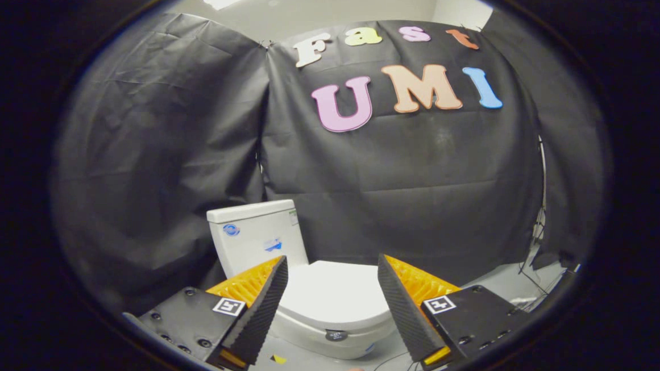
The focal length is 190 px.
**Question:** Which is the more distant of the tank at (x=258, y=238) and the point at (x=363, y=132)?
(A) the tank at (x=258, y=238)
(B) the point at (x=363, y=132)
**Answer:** (B)

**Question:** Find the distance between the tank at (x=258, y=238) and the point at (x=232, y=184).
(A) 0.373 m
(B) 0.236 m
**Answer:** (A)

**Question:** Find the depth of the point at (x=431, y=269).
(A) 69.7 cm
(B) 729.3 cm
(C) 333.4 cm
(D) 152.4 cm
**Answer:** (A)

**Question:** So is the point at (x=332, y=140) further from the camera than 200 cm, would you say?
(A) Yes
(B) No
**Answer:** (B)

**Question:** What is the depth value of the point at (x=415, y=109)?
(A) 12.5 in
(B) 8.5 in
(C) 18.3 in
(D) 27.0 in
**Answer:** (D)

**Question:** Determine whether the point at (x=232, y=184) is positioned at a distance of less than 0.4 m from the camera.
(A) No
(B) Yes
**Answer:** (A)

